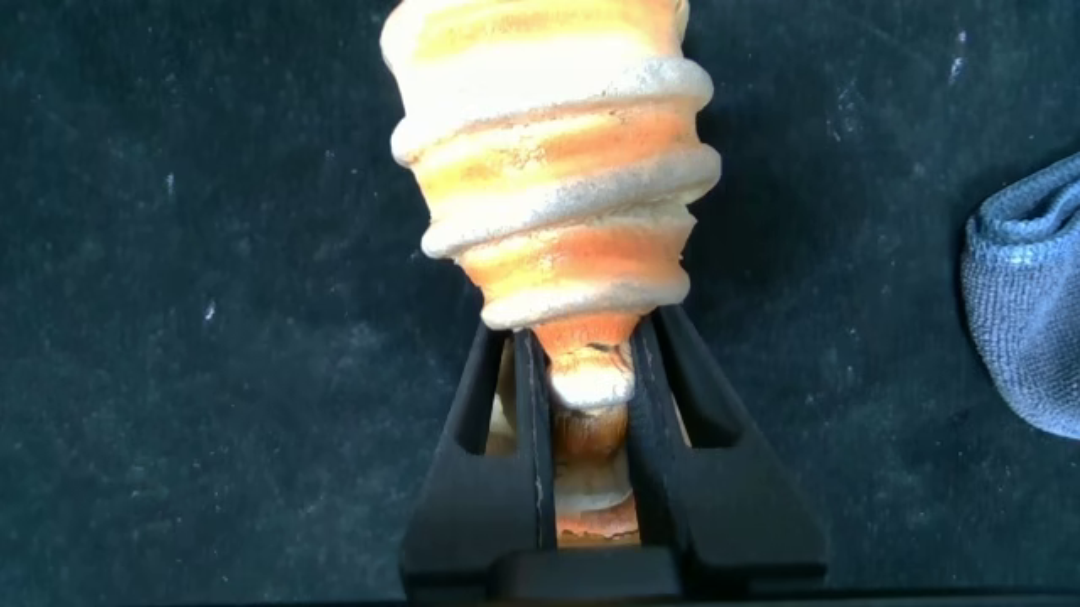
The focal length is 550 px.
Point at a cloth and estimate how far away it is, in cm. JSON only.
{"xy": [1030, 289], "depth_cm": 13.0}
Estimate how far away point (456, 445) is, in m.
0.080
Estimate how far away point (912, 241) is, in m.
0.134
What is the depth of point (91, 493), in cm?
12.5
